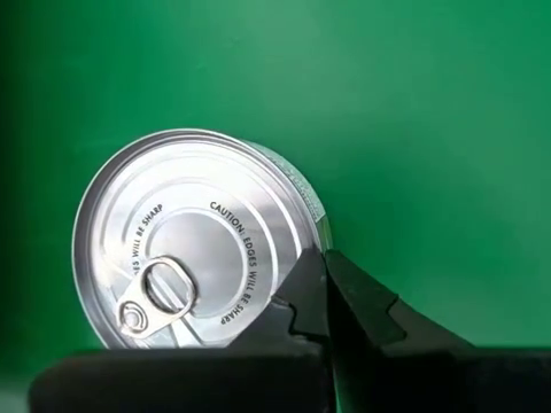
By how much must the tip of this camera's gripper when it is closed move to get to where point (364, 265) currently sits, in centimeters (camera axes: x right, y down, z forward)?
(2.1, 0.4, 3.3)

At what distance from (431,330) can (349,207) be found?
0.269 feet

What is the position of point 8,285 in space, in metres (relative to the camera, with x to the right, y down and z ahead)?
(-0.124, 0.037, 0.175)

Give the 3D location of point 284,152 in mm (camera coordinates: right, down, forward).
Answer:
(3, -21, 144)

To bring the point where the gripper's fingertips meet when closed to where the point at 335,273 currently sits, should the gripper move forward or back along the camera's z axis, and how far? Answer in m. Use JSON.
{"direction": "back", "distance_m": 0.021}

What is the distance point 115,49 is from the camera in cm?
15.3

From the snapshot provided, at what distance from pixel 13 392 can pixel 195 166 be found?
0.159 metres

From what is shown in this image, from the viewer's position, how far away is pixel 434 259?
0.450ft

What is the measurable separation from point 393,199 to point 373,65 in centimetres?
4.9

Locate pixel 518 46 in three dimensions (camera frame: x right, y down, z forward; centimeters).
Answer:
(8.3, -5.5, 12.5)

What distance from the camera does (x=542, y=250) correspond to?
5.09 inches

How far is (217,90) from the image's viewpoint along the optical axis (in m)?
0.147

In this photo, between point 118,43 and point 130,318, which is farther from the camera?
point 118,43

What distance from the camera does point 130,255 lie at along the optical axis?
124 millimetres

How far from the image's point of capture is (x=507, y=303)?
0.437ft

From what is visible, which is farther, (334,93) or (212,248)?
(334,93)

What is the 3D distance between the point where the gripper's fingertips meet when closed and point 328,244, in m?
0.024

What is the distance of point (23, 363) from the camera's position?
0.585ft

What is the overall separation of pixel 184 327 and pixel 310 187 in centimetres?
6.3

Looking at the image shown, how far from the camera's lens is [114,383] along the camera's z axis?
0.119 ft

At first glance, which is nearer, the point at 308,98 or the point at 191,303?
the point at 191,303

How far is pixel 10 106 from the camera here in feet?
0.544

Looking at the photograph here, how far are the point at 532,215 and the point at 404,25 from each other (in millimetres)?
81

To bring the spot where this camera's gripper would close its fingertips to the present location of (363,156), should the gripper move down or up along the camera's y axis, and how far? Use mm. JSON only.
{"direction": "up", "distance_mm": 37}

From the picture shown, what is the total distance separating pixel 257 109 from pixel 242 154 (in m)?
0.038
